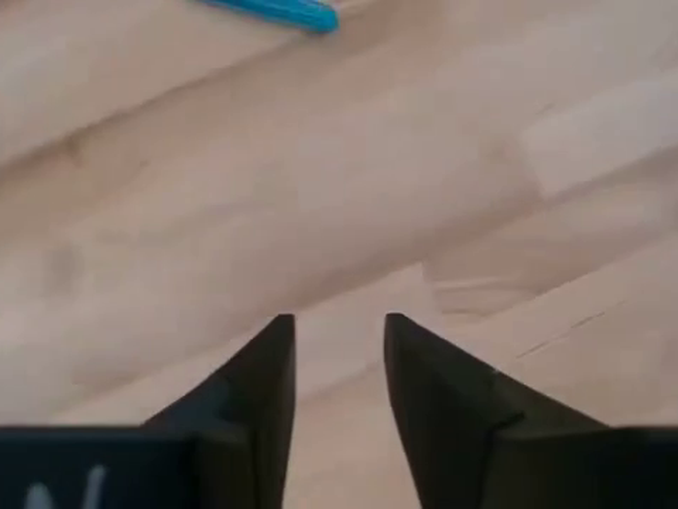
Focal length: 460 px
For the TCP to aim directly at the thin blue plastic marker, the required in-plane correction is 0.5 cm to the left and 9.1 cm up.
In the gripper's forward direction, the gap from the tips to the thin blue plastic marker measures 17.3 cm.
